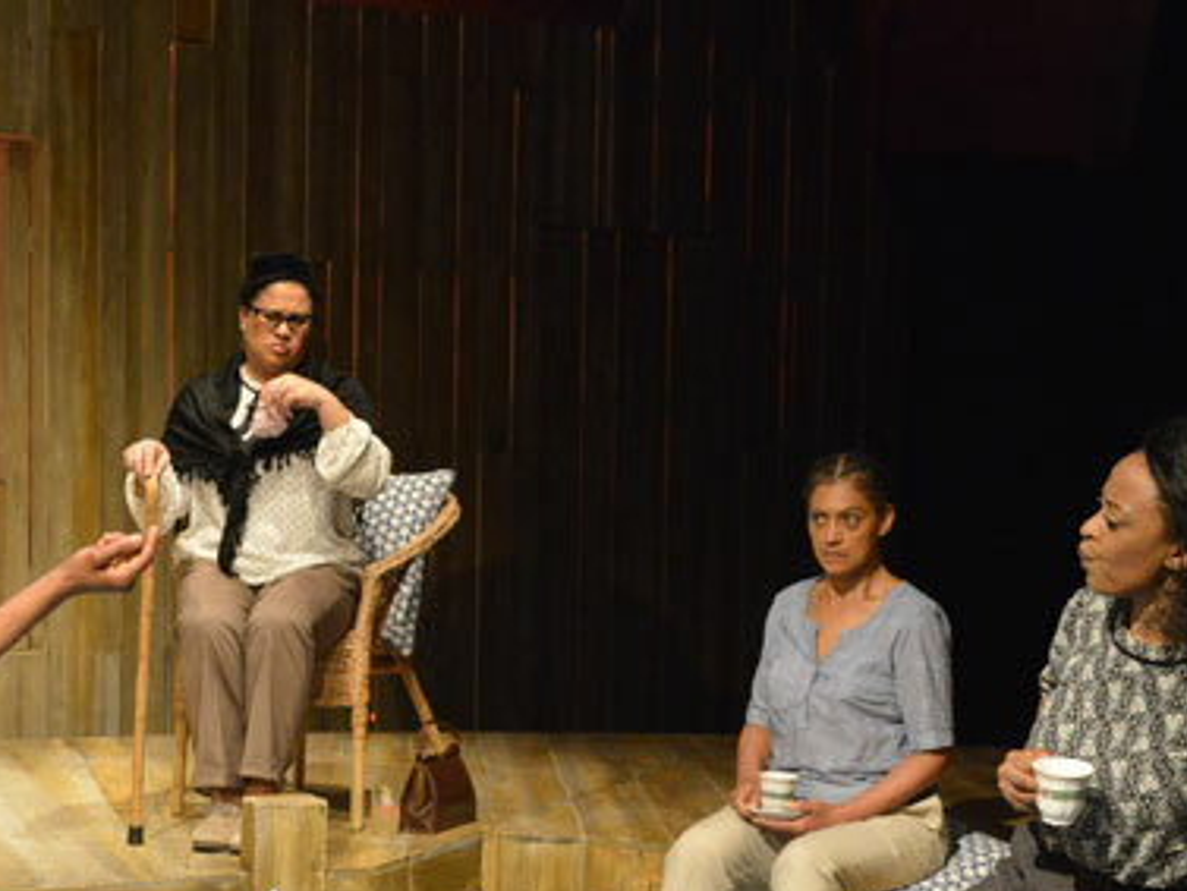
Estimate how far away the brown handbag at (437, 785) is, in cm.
525.4
